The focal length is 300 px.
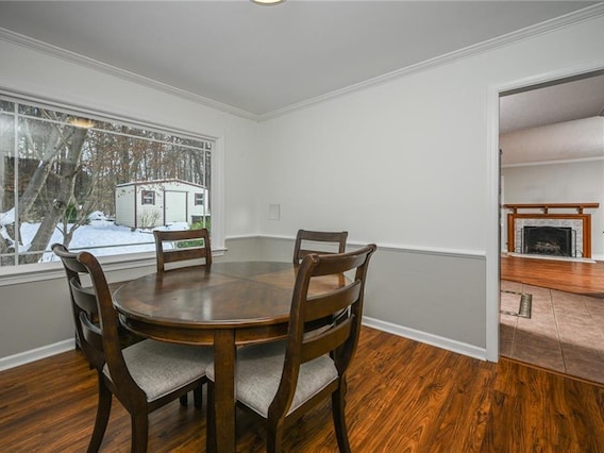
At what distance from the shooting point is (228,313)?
1177mm

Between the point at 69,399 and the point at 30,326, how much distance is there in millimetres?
830

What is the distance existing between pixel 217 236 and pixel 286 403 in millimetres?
2749

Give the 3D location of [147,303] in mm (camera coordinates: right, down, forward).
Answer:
(-678, 337, 1287)

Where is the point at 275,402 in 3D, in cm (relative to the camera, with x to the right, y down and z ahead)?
(-9, 63, 107)

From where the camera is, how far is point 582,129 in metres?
4.92

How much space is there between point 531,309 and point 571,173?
5864mm

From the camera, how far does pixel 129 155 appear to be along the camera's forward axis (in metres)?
2.85

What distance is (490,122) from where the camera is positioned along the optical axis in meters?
2.32

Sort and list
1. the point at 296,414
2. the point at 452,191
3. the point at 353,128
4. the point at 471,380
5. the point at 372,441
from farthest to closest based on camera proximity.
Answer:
the point at 353,128, the point at 452,191, the point at 471,380, the point at 372,441, the point at 296,414

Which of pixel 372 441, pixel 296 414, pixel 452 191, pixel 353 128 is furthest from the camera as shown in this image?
pixel 353 128

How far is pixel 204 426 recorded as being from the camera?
5.19ft

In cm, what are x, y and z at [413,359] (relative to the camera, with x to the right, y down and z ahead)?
(86, 104, 237)

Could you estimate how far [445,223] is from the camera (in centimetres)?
258

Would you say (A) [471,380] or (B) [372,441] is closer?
(B) [372,441]

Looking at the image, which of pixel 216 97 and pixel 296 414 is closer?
pixel 296 414

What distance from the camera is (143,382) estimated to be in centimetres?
118

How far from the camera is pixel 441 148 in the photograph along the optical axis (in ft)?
8.44

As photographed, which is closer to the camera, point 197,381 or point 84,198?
point 197,381

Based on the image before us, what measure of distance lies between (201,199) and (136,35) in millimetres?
1752

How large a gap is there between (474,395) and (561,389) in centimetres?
59

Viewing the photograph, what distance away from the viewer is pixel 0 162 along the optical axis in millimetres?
2108

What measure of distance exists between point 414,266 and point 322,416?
155 centimetres
